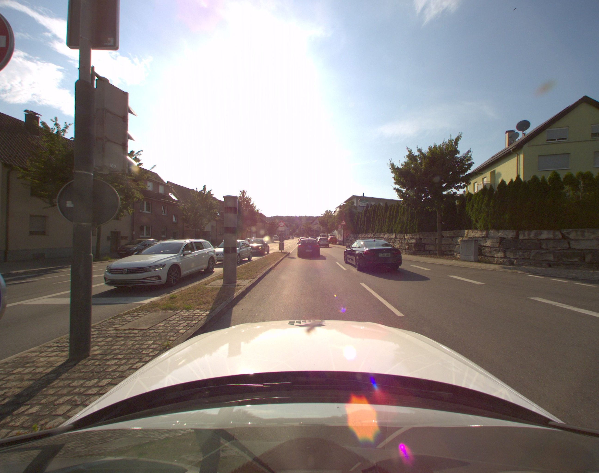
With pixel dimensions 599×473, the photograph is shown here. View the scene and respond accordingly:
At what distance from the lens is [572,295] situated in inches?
210

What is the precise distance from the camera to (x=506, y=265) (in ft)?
34.4

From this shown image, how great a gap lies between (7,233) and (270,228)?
59.0 metres

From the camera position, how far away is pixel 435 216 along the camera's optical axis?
1716cm

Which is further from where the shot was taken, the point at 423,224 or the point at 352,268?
the point at 423,224

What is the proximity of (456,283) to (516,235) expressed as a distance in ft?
23.2

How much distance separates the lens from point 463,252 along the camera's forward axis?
12.6 meters

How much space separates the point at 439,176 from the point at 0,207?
26.8m

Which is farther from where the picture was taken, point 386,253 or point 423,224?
point 423,224

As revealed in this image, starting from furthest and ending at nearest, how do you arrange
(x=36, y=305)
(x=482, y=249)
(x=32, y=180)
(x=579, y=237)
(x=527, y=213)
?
(x=32, y=180) > (x=482, y=249) > (x=527, y=213) > (x=579, y=237) > (x=36, y=305)

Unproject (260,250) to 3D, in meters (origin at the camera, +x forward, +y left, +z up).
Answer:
(19.27, 3.69, -1.30)

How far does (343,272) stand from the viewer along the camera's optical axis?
9541 mm

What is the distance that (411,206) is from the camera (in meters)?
15.0

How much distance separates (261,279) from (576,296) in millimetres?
8357

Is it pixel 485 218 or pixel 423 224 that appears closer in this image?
pixel 485 218

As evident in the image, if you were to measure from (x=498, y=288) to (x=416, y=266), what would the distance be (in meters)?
4.75

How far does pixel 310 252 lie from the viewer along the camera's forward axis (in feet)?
53.9

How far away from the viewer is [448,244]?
16.0 meters

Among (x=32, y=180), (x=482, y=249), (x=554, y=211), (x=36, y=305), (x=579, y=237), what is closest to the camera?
(x=36, y=305)

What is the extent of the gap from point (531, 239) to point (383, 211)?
14.5 meters

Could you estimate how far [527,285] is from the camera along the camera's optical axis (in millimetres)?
6430

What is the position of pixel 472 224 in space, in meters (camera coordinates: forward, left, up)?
(14.46, -10.86, 0.67)

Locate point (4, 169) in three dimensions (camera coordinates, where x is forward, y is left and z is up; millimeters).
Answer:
(13831, 18496, 4023)
